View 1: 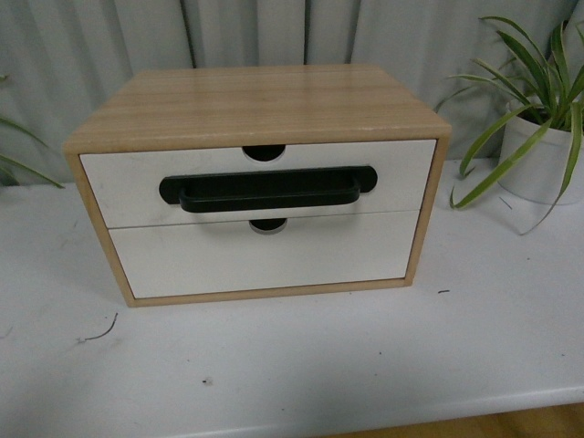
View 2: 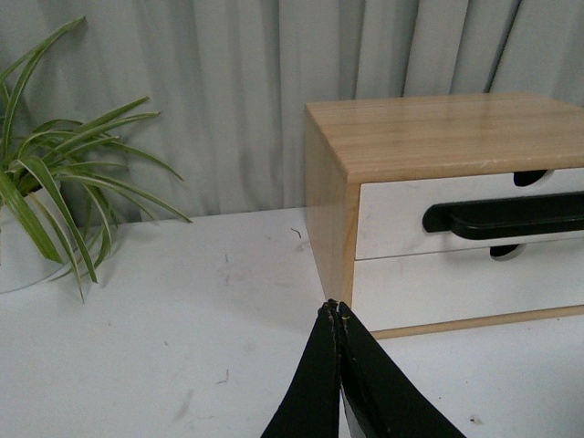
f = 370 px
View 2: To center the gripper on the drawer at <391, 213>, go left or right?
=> right
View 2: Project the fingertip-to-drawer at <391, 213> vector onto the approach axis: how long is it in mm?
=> 204
